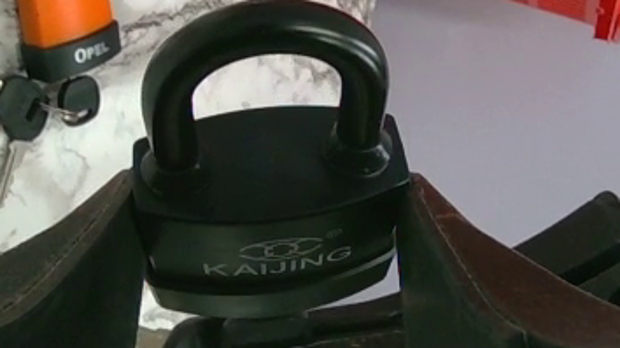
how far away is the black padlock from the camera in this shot Around 5.0 in.
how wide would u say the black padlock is Around 2.1 in.
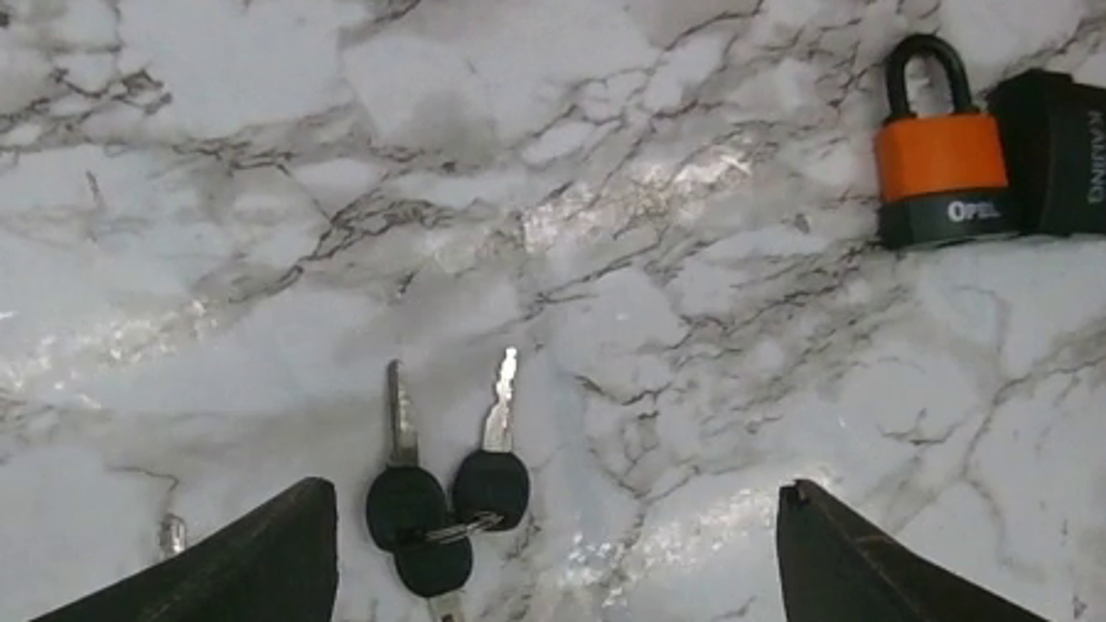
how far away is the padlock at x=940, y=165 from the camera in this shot Around 12.3 in.
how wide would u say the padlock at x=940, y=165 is Around 1.6 in.
